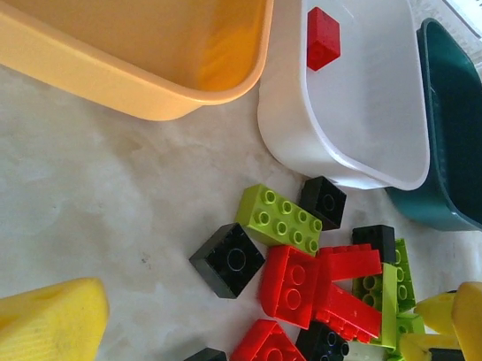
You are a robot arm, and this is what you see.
Query: If I wanted my jaws lined up with the dark teal tray at pixel x=453, y=179, how far would I slide sideways in mm?
Result: 229 millimetres to the right
Query: Give the along-axis distance from the fingertip plane to the dark teal tray at pixel x=453, y=179. (Unit: mm)
Result: 338 millimetres
